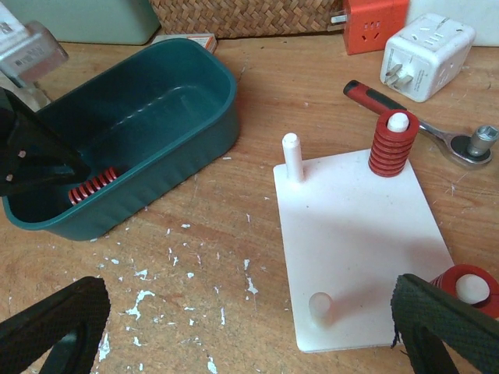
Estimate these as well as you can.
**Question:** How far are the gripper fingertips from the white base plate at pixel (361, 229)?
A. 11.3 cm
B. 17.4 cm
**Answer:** B.

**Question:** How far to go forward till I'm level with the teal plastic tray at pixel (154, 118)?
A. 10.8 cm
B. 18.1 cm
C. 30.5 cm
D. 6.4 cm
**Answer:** C.

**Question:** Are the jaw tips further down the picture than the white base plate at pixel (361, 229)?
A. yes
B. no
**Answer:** A.

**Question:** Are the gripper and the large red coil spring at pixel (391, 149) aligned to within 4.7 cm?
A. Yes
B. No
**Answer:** B.

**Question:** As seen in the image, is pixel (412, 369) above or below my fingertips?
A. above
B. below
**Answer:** B.

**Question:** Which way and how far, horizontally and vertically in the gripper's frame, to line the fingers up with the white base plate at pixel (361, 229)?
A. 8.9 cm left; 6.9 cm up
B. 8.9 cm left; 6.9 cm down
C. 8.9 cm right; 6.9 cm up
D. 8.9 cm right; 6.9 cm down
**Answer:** D.

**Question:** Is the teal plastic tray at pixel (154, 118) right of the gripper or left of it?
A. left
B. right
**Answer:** A.

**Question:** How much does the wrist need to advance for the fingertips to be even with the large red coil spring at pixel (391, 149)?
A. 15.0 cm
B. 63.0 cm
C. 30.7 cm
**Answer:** A.

